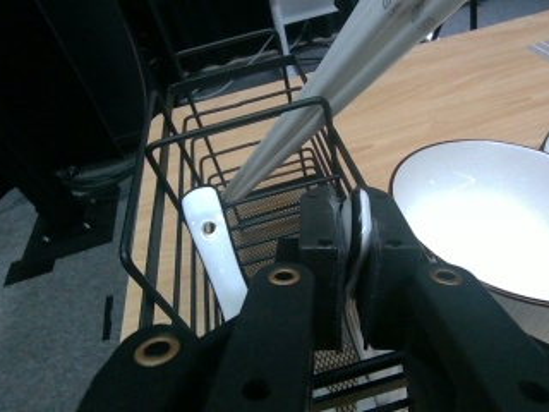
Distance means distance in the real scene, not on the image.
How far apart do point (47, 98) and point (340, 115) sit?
1.17 metres

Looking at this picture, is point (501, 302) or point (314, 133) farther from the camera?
point (314, 133)

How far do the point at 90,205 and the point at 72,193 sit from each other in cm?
6.9

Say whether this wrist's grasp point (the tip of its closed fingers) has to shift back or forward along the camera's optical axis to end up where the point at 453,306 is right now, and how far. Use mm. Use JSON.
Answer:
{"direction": "back", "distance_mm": 51}

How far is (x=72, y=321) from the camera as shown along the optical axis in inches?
42.06

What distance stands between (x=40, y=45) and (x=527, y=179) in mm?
1333

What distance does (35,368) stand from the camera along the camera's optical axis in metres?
0.99

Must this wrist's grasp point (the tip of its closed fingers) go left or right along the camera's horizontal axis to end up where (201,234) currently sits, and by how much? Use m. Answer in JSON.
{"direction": "left", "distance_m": 0.051}

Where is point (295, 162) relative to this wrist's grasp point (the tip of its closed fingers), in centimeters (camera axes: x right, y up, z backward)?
(0.1, 5.0, -25.1)

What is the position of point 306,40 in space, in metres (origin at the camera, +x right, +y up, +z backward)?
(0.179, 0.913, -2.046)

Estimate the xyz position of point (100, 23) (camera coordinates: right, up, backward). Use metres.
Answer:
(-0.538, 0.569, -1.209)

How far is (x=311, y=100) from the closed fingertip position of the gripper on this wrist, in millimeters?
66

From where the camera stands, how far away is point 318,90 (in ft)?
0.50

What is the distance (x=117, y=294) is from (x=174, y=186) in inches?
33.09

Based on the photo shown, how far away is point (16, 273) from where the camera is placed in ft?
4.15

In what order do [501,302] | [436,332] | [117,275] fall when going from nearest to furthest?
[436,332]
[501,302]
[117,275]

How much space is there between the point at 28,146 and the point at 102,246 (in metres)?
0.37

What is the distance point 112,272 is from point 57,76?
623 mm

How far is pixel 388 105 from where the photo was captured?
0.41 meters

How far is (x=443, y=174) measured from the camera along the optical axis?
0.645ft

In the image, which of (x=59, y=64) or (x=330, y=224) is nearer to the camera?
(x=330, y=224)

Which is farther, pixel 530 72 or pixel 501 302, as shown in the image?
pixel 530 72

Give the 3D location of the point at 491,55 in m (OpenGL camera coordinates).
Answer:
(0.272, 0.188, -0.441)

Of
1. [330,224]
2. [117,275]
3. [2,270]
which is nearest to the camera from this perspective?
[330,224]

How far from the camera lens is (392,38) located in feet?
0.38

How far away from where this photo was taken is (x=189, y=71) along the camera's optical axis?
82.48 inches

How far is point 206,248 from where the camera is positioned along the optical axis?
0.16m
